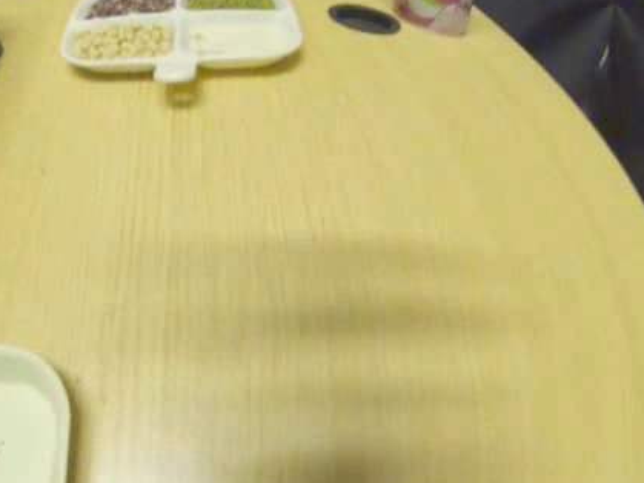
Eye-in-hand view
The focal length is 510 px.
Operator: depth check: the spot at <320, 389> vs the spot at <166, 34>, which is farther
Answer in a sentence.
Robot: Of the spot at <320, 389> and the spot at <166, 34>, the camera is farther from the spot at <166, 34>.
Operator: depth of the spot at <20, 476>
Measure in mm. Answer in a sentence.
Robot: The camera is separated from the spot at <20, 476> by 132 mm.
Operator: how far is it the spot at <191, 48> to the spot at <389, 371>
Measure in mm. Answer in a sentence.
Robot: Going straight from the spot at <191, 48> to the spot at <389, 371> covers 233 mm.
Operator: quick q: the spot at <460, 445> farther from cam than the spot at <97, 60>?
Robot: no
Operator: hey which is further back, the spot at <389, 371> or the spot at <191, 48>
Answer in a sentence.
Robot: Between the spot at <389, 371> and the spot at <191, 48>, the object deeper in the scene is the spot at <191, 48>.
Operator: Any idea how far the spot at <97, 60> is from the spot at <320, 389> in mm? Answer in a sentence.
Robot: Between the spot at <97, 60> and the spot at <320, 389>, the distance is 249 mm.
